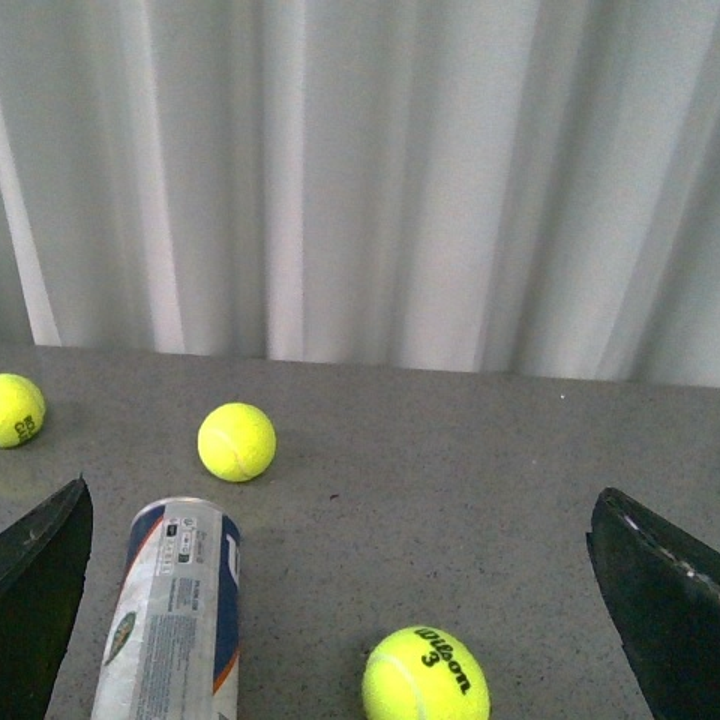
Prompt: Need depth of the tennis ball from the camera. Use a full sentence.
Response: The tennis ball appears at a camera distance of 0.306 meters.

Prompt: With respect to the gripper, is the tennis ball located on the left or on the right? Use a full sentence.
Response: The side of the gripper that the tennis ball is on is the right.

